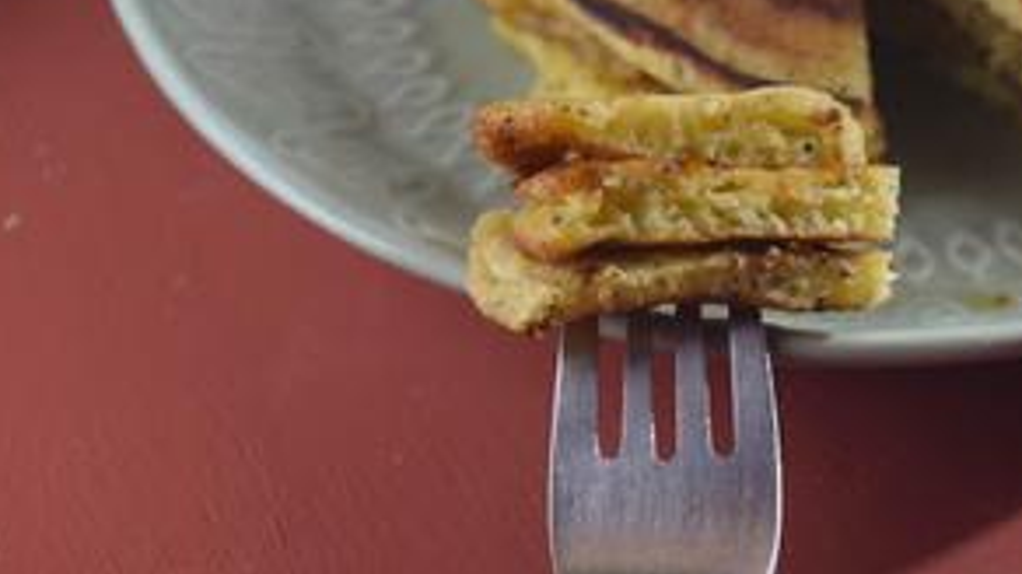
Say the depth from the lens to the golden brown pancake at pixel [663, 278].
Its depth is about 32.6 cm.
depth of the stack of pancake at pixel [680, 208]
The stack of pancake at pixel [680, 208] sits about 32.0 cm away.
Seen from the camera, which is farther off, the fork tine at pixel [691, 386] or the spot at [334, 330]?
The spot at [334, 330] is the more distant one.
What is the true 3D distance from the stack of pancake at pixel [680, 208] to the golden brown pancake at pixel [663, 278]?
About 1.0 cm.
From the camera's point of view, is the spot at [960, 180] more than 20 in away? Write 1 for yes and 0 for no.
0
